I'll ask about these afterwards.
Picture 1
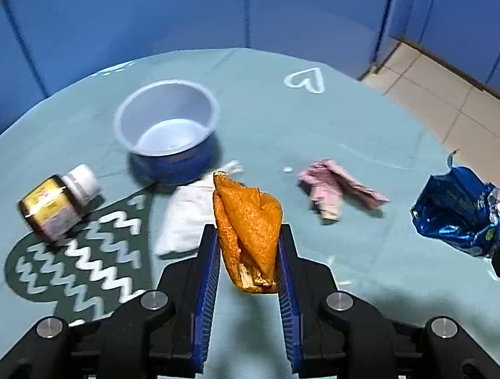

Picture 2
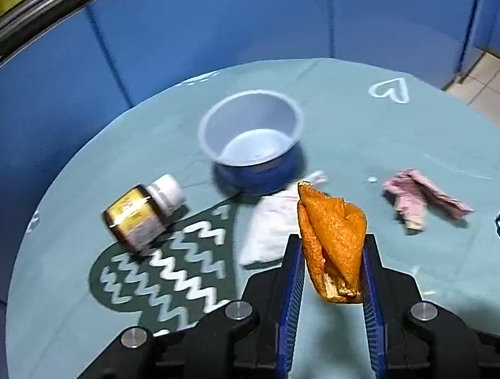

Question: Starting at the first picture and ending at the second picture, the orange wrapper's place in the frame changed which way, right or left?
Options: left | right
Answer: right

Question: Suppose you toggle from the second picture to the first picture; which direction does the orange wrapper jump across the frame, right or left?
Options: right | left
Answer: left

